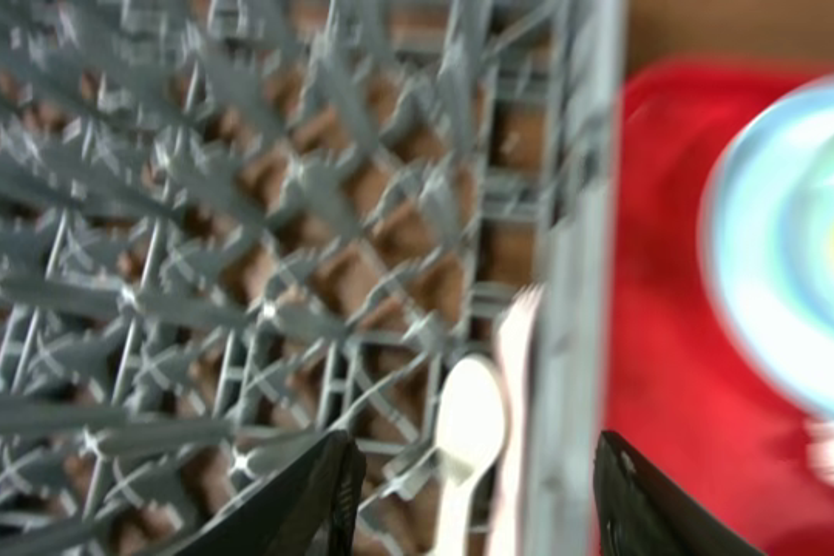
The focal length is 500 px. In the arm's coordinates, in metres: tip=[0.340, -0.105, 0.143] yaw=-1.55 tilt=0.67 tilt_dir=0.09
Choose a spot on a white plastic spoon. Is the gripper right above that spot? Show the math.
White plastic spoon: pixel (471, 423)
Where the gripper would land: (490, 418)
Offset right in the picture ≈ -0.008 m
Offset up in the picture ≈ -0.002 m
Picture right, in the arm's axes = (cos(yaw), sin(yaw)) = (cos(-1.55), sin(-1.55)) = (0.021, -1.000)
Picture up, in the arm's axes = (-sin(yaw), cos(yaw)) = (1.000, 0.021)
Move = offset right × picture right + offset up × picture up = -0.008 × (0.021, -1.000) + (-0.002) × (1.000, 0.021) = (-0.002, 0.008) m
Target = tip + move = (0.340, -0.105) + (-0.002, 0.008) = (0.338, -0.097) m
Distance to move = √((-0.002)² + 0.008²) = 0.008 m
Lined up (within 0.02 m)? 0.008 < 0.02, so yes
